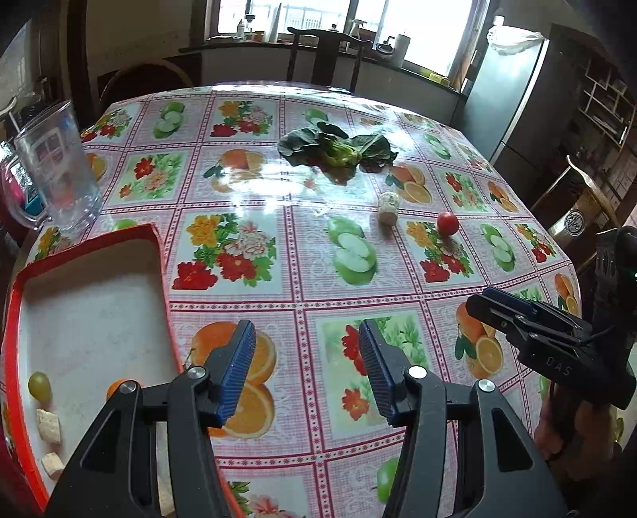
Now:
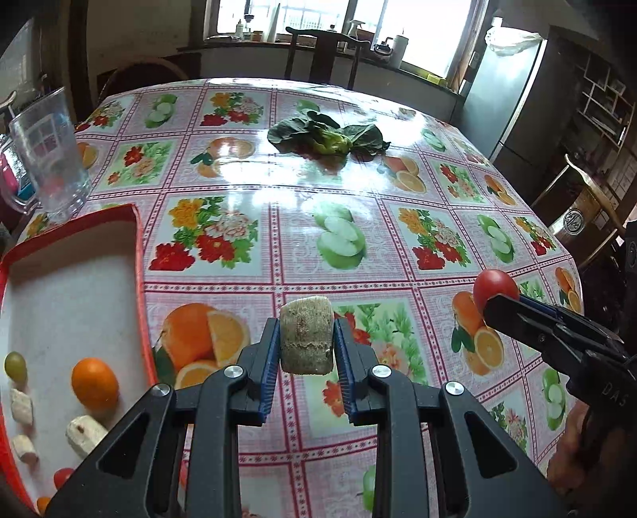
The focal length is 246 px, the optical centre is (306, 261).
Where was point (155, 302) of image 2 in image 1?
[181, 321]
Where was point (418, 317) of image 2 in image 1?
[425, 328]
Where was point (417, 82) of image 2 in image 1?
[419, 81]
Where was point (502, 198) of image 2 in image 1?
[504, 205]
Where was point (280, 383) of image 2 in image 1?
[304, 393]
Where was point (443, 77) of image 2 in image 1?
[445, 75]
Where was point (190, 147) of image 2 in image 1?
[201, 159]
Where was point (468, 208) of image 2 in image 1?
[472, 217]
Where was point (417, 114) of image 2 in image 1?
[423, 120]
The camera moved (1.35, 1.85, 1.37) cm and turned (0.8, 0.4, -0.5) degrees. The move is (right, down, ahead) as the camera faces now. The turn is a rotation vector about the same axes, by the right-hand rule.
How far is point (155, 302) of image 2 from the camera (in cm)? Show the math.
In image 1: (181, 321)
Lens distortion: too large to triangulate
Estimated depth ≈ 16.0 cm
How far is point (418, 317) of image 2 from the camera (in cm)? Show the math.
In image 1: (425, 328)
Lens distortion: too large to triangulate
Estimated depth ≈ 19.3 cm
